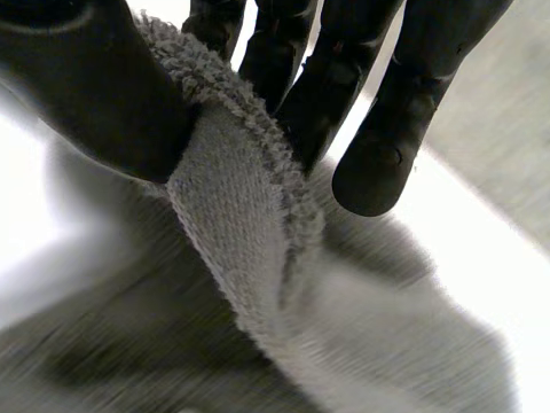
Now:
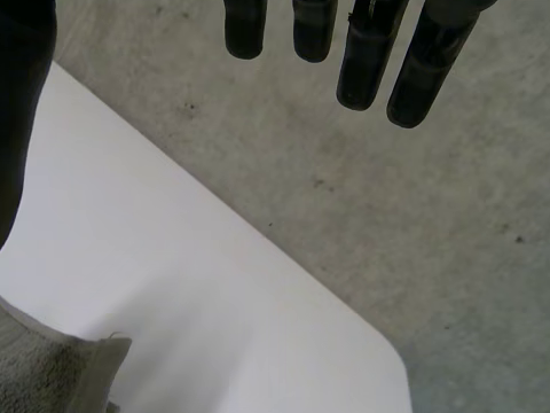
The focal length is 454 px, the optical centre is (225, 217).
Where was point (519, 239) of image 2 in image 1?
out of view
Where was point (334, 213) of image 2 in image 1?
out of view
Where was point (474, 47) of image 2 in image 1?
out of view
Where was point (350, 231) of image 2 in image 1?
out of view
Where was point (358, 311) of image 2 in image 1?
out of view
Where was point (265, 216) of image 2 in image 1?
[480, 172]
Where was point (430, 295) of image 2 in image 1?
out of view
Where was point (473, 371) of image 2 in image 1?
out of view
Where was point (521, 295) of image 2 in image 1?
out of view
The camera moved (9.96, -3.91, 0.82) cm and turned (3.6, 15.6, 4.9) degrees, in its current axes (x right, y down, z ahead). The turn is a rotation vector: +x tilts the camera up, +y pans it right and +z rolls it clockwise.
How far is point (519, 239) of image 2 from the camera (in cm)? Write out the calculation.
Same point in image 1: out of view, so can't triangulate
Estimated depth: about 54.9 cm
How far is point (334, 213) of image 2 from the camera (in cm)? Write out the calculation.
Same point in image 1: out of view, so can't triangulate
Estimated depth: about 60.7 cm
